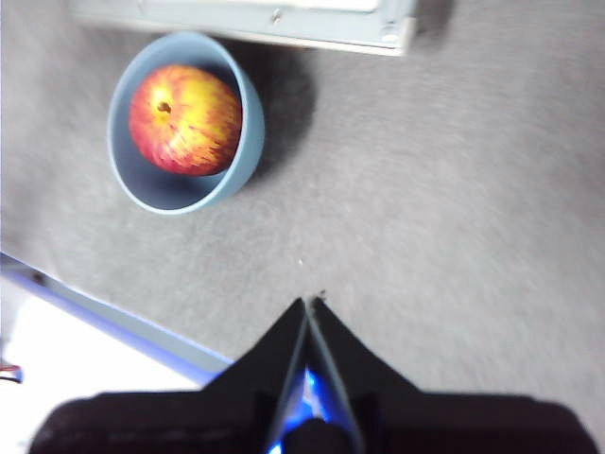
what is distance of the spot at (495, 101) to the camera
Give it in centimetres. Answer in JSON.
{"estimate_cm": 25.1}
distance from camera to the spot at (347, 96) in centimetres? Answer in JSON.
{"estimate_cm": 29.2}
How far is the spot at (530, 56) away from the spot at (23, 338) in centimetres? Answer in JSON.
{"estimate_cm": 52.2}
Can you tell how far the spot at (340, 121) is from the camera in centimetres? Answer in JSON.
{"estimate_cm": 29.4}
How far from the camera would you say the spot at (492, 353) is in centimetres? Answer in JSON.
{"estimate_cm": 25.0}
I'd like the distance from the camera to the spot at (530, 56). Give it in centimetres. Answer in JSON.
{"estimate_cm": 24.3}
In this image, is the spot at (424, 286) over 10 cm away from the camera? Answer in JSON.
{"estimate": true}
